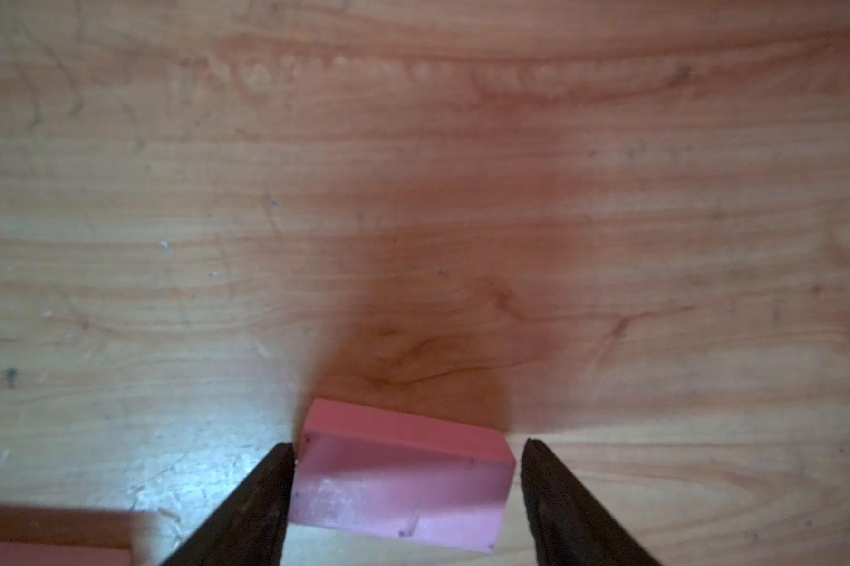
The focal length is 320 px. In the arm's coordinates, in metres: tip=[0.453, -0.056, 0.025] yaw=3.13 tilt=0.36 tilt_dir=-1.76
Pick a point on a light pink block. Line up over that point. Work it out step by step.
Light pink block: at (398, 493)
Going straight down, the gripper lands at: (412, 462)
Error right in the image ≈ -0.004 m
Error up in the image ≈ -0.002 m
Image right, in the arm's axes = (cos(yaw), sin(yaw)) = (cos(3.13), sin(3.13)) = (-1.000, 0.012)
Image up, in the arm's axes = (-sin(yaw), cos(yaw)) = (-0.012, -1.000)
Move = error right × image right + error up × image up = -0.004 × (-1.000, 0.012) + (-0.002) × (-0.012, -1.000) = (0.004, 0.002) m
Target = tip + move = (0.453, -0.056) + (0.004, 0.002) = (0.457, -0.054) m
Distance to move = √(0.004² + 0.002²) = 0.004 m
Lined up before the move (within 0.02 m)? 0.004 < 0.02, so yes
